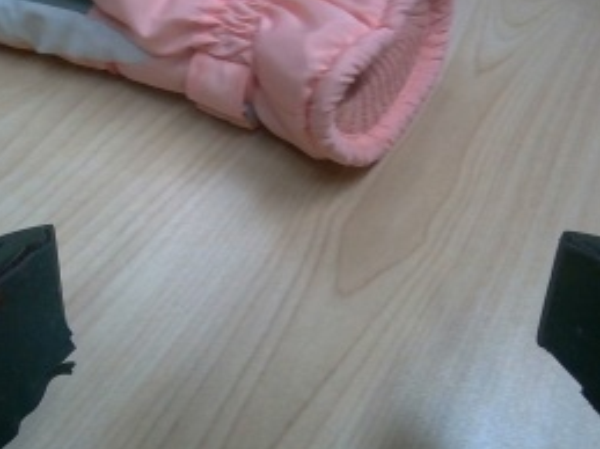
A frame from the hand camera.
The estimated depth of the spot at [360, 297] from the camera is 14 cm.
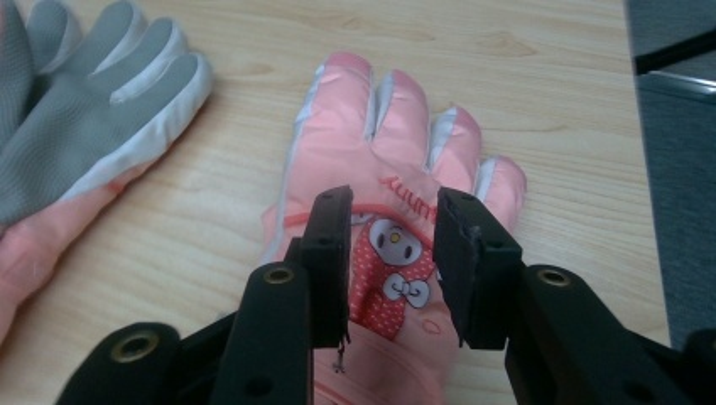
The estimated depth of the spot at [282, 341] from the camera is 6 cm.
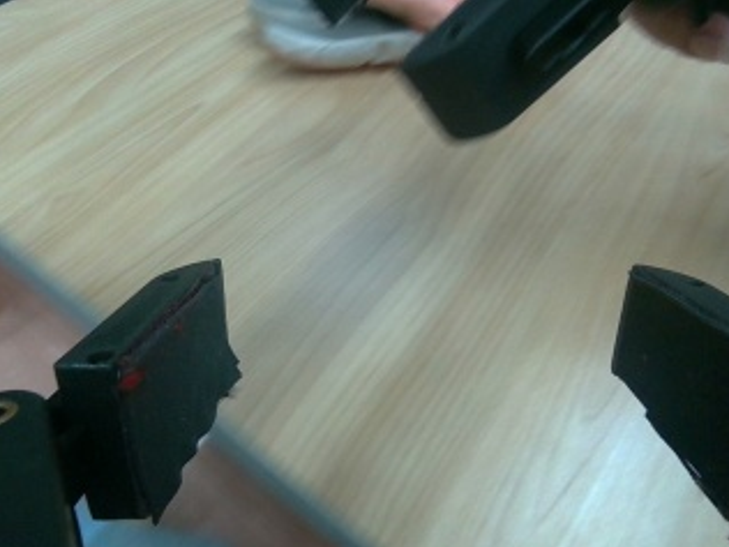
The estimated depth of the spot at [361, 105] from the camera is 32 cm.
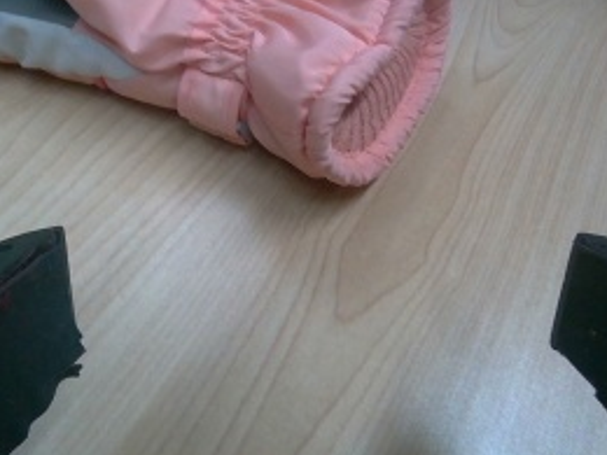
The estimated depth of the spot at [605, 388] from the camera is 8 cm.
